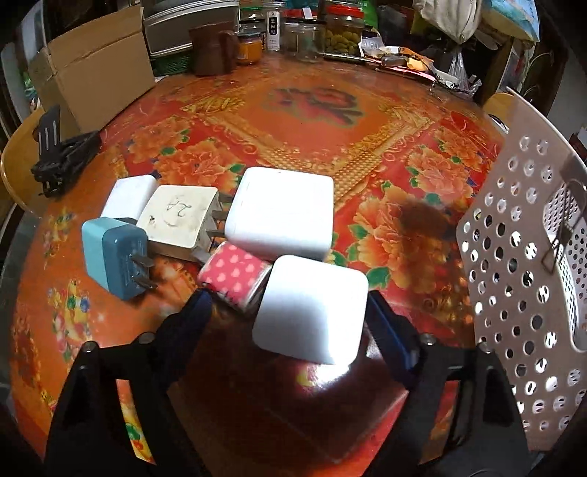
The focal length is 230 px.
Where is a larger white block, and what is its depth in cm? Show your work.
Pixel: (280, 212)
Edge pixels: (229, 209), (332, 222)
Size in pixels = √((332 - 229)² + (222 - 209)²) = 104 px
Physical size ≈ 5.7 cm
Depth = focal length × physical size / size in pixels = 230 × 5.7 / 104 = 12.6 cm
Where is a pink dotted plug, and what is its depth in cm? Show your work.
Pixel: (234, 275)
Edge pixels: (223, 299), (245, 251)
Size in pixels = √((245 - 223)² + (299 - 251)²) = 53 px
Physical size ≈ 2.6 cm
Depth = focal length × physical size / size in pixels = 230 × 2.6 / 53 = 11.3 cm
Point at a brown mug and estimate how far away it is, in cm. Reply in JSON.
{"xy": [212, 51], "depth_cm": 30.7}
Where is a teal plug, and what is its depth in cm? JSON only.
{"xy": [113, 257], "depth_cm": 9.7}
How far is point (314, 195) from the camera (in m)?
0.127
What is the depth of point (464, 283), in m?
0.133
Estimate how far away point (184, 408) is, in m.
0.090
